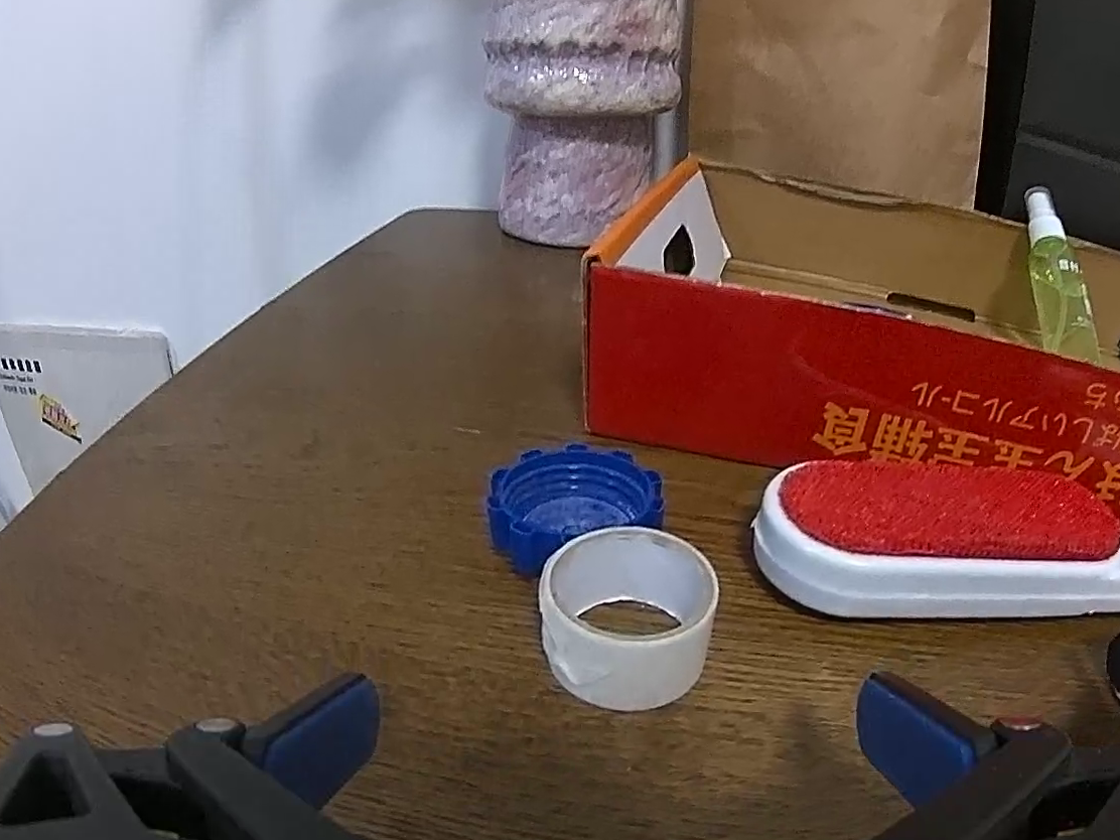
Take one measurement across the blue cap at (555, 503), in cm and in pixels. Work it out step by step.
Physical size ≈ 5.4 cm
Opposite edges: (490, 528), (648, 469)
Size in pixels = √((648 - 490)² + (528 - 469)²) = 169 px
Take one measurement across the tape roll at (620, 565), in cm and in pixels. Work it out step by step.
Physical size ≈ 5.0 cm
Opposite edges: (605, 708), (641, 528)
Size in pixels = √((641 - 605)² + (708 - 528)²) = 184 px
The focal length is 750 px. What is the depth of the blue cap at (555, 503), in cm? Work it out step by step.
Distance from the camera = focal length × physical size / size in pixels = 750 × 5.4 / 169 = 24.0 cm
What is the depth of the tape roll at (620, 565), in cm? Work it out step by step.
Distance from the camera = focal length × physical size / size in pixels = 750 × 5.0 / 184 = 20.4 cm
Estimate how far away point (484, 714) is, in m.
0.185
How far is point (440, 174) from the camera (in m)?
0.587
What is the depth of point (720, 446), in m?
0.280
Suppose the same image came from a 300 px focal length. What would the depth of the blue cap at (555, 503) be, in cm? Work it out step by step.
Distance from the camera = focal length × physical size / size in pixels = 300 × 5.4 / 169 = 9.6 cm
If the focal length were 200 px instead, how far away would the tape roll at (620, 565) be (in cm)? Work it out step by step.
Distance from the camera = focal length × physical size / size in pixels = 200 × 5.0 / 184 = 5.4 cm
